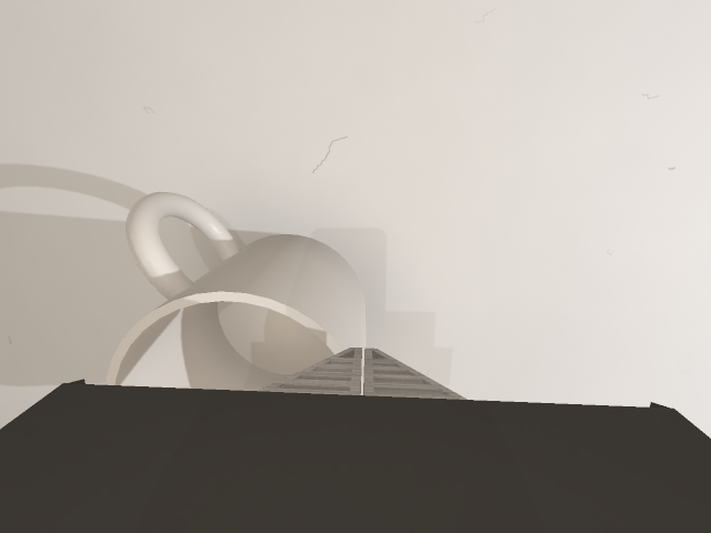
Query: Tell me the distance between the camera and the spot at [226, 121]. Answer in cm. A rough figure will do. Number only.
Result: 19
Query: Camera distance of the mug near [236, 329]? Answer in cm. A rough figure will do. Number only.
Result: 22
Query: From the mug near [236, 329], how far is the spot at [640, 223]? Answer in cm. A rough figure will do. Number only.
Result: 22
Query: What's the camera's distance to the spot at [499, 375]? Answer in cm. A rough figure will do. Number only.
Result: 23
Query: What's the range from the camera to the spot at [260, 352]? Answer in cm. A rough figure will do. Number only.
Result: 22
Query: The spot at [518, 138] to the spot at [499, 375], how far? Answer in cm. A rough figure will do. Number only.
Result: 13
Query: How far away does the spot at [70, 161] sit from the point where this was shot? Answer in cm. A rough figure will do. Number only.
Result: 20
